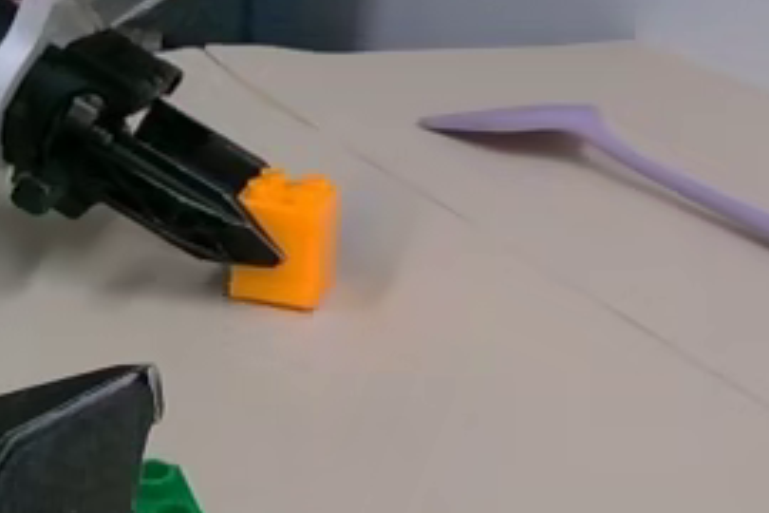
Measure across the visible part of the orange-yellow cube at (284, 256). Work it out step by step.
Physical size ~ 4.5 cm
Endpoints: (277, 306), (295, 182)
Size in the image = sqrt((295 - 277)**2 + (306 - 182)**2) = 125 px
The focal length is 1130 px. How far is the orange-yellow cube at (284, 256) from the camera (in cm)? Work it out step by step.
Distance from the camera = focal length * physical size / size in the image = 1130 * 4.5 / 125 = 40.7 cm
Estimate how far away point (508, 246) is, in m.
0.50
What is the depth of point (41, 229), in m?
0.44
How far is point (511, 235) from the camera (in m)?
0.51
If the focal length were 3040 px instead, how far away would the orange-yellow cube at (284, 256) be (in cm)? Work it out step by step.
Distance from the camera = focal length * physical size / size in the image = 3040 * 4.5 / 125 = 109.4 cm
